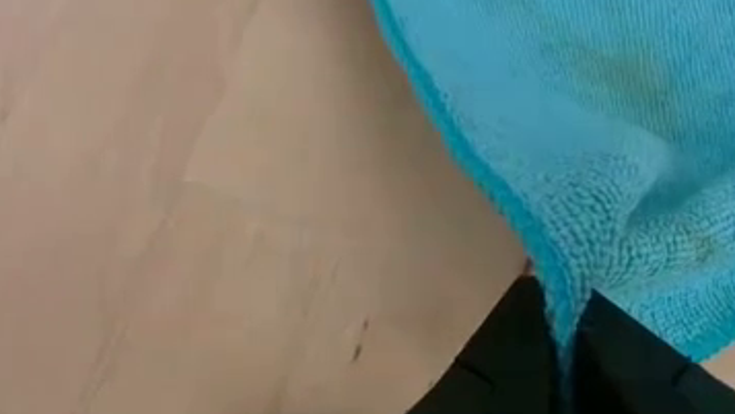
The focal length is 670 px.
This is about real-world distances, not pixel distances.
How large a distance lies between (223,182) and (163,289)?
0.102 ft

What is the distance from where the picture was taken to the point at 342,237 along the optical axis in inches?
7.26

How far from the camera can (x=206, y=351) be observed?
0.179 m

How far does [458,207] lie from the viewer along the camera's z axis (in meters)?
0.186

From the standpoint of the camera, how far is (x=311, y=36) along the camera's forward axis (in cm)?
19.4

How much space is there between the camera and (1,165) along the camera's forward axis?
0.186 metres

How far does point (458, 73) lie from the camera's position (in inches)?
7.18

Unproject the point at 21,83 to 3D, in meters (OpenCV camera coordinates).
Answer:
(-0.089, -0.032, 0.190)

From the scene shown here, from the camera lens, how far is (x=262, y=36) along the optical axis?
0.193 metres

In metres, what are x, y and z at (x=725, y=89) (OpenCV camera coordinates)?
(0.109, -0.036, 0.187)

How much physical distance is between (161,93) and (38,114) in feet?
0.101

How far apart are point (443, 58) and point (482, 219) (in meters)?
0.046

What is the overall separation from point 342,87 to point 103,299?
0.083 meters

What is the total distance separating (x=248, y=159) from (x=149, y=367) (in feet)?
0.191

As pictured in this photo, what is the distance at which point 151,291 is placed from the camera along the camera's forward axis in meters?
0.181

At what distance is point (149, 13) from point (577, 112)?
122 mm

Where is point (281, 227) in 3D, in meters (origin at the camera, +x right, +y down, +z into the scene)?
(-0.022, 0.005, 0.185)

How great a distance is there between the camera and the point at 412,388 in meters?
0.178
